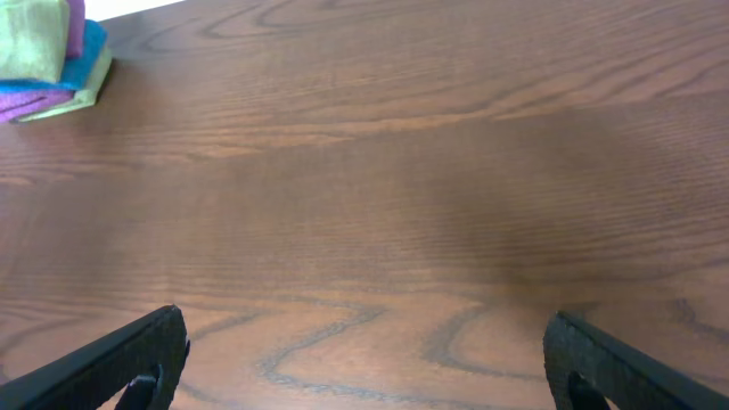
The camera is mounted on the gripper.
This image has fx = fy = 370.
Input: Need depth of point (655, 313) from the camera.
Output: 10.0in.
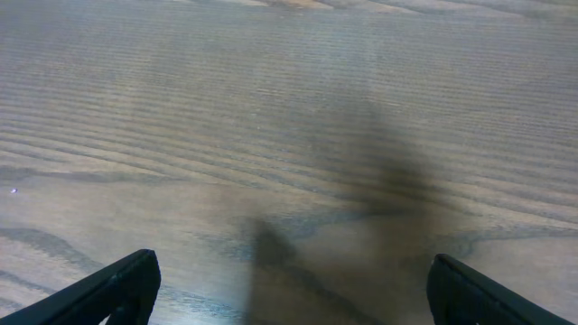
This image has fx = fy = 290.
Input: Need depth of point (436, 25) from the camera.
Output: 9.6in.
